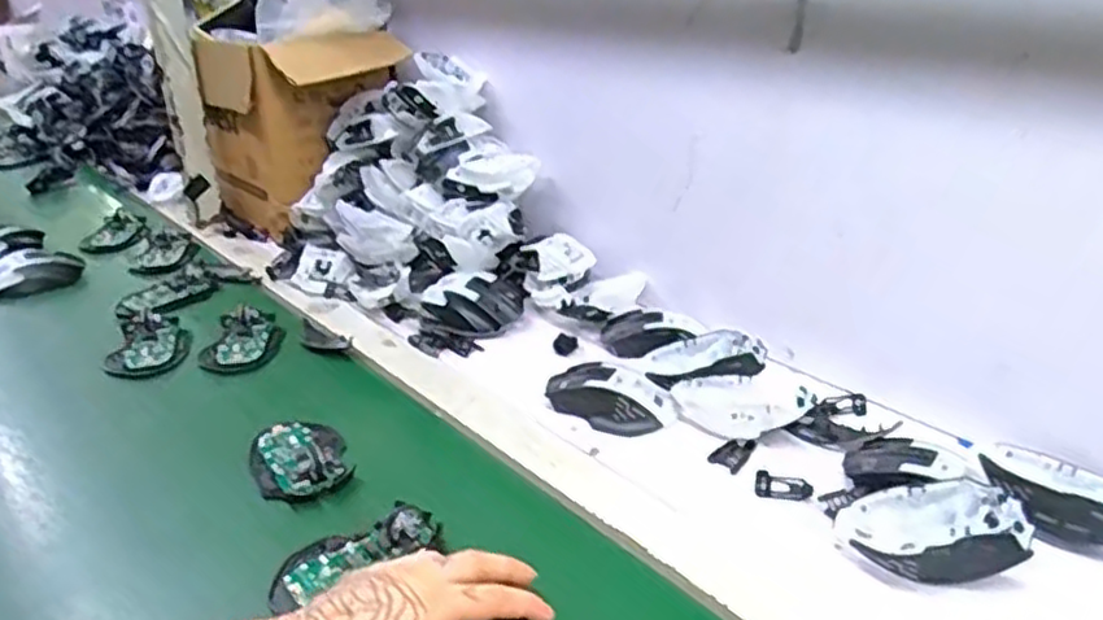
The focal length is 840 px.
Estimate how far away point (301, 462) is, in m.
0.662
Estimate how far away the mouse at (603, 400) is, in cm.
73.6
